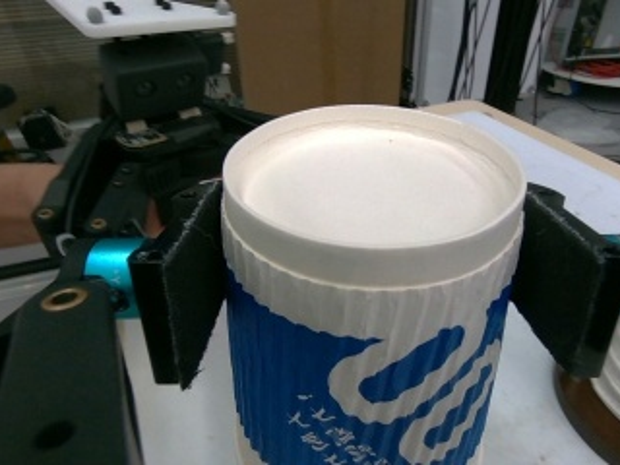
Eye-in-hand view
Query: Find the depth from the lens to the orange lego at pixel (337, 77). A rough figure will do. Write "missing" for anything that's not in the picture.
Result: missing
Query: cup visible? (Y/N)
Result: Y.
